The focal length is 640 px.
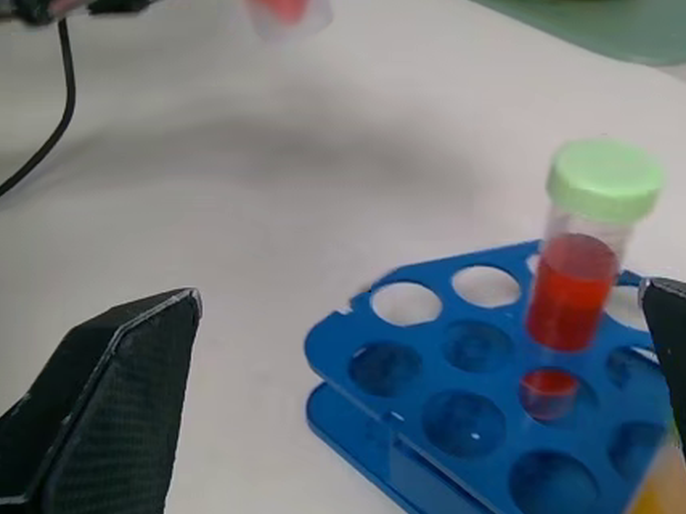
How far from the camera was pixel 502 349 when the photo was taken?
0.243 meters

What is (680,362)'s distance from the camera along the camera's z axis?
89 mm

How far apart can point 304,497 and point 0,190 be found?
0.278 m

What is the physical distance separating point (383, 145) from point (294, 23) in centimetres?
21.9

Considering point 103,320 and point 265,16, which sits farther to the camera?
point 265,16

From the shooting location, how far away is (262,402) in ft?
0.900

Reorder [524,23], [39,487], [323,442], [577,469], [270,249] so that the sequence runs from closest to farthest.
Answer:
[39,487] < [577,469] < [323,442] < [270,249] < [524,23]

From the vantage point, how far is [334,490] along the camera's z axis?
0.790 feet

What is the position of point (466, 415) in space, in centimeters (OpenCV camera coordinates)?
(4.3, 5.5, 21.8)

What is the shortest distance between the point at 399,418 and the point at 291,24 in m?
0.143

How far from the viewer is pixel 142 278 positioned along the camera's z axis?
334 millimetres

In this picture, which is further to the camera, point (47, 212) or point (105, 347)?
point (47, 212)

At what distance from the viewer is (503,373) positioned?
0.750 feet

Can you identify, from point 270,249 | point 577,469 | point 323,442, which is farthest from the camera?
point 270,249

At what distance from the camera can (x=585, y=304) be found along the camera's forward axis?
0.728ft

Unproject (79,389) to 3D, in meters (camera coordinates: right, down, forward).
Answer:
(-0.028, 0.014, 0.066)

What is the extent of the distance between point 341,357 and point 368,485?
52 millimetres

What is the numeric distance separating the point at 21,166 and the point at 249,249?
178 mm

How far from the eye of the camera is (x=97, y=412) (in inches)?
2.60

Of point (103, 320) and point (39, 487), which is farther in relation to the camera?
point (103, 320)

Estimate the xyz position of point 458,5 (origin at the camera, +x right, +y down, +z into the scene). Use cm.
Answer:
(12.8, -27.9, 69.9)

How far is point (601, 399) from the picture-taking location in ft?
0.720

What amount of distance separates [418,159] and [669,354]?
1.122 feet
